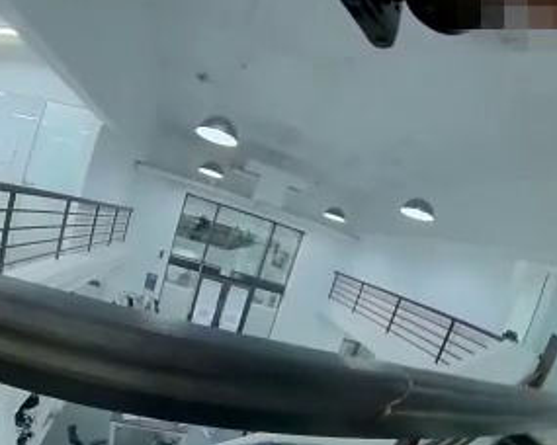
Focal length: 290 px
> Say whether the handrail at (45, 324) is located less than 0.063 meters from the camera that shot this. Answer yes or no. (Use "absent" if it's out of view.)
No.
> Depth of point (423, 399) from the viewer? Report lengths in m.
0.24 meters.
